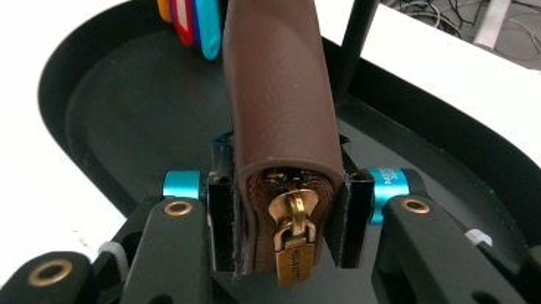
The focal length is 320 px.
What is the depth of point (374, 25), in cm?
27.8
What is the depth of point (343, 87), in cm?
19.3
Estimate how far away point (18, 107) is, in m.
0.203
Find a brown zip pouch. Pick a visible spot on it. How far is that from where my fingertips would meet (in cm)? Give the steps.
Where the fingertips would meet: pixel (277, 194), depth ≈ 11.2 cm
Brown zip pouch: pixel (285, 141), depth ≈ 8.3 cm
Ahead = object depth - fingertip depth = 8.3 - 11.2 = -2.9 cm
Right of the fingertips ≈ 0.0 cm
Down from the fingertips ≈ -1.5 cm
Distance = sqrt(ahead^2 + right^2 + down^2) = sqrt((-2.9)^2 + 0.0^2 + (-1.5)^2) = 3.3 cm
